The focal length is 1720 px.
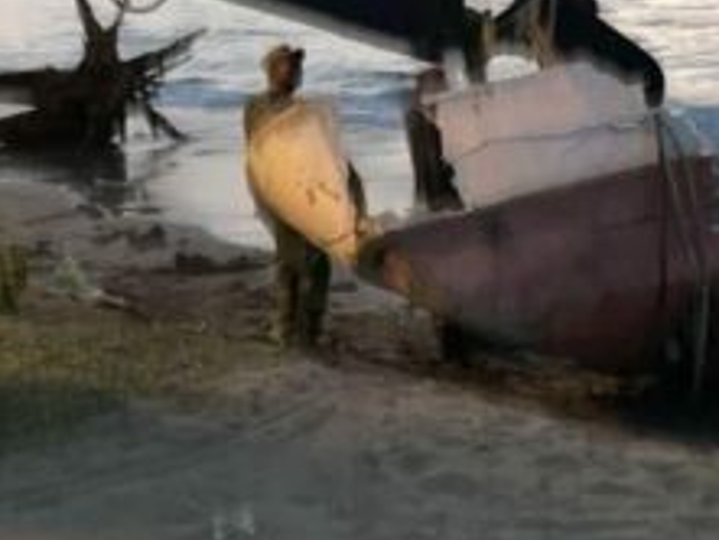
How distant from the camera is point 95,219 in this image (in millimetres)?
14068

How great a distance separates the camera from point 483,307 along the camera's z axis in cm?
794

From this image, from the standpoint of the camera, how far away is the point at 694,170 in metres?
7.81

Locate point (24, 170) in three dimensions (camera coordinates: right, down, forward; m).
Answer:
(-3.26, -0.98, 16.89)

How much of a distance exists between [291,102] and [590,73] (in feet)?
4.89

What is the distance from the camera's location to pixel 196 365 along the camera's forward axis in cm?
697

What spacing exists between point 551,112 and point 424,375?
4.53ft

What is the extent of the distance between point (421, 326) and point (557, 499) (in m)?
4.28

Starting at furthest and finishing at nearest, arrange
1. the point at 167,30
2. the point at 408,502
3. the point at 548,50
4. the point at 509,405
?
the point at 167,30 → the point at 548,50 → the point at 509,405 → the point at 408,502

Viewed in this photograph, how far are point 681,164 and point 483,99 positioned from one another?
1005mm

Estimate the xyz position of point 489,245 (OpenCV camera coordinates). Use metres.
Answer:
(0.60, -0.11, 7.88)

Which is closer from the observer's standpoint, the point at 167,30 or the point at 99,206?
the point at 99,206

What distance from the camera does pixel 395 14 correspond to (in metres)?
9.78

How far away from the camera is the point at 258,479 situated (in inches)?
219

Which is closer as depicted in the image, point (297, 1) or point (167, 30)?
point (297, 1)

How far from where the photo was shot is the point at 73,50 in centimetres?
2993

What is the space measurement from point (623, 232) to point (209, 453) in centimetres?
275

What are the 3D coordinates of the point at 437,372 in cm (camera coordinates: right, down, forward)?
(38, 49, 836)

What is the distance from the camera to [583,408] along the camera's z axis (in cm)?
783

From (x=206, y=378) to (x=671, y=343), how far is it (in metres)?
2.35

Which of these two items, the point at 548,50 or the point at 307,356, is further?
the point at 548,50

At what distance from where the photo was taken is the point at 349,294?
1067 cm

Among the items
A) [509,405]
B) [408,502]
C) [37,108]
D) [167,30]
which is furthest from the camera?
[167,30]
